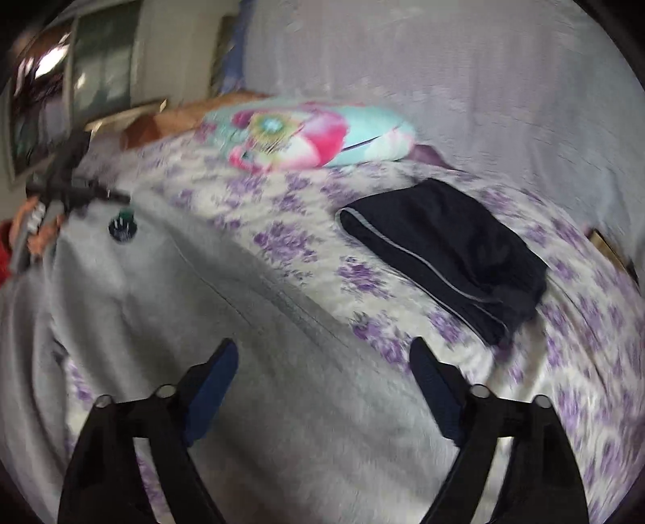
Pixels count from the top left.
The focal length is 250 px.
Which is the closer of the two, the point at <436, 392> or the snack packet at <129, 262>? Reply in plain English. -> I can't see the snack packet here.
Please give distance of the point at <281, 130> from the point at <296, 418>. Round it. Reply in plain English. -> That's roughly 40 cm.
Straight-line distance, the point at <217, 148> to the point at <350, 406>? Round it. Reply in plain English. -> It's about 55 cm.
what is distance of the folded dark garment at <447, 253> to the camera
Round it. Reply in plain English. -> About 26 cm.
